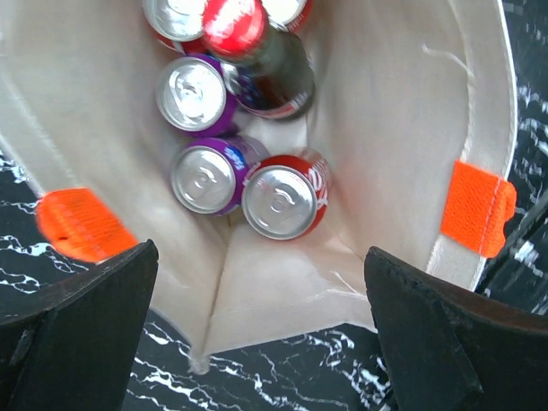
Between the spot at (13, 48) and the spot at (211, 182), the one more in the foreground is the spot at (13, 48).
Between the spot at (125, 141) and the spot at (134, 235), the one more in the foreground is the spot at (134, 235).
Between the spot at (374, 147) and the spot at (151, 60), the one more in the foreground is the spot at (374, 147).
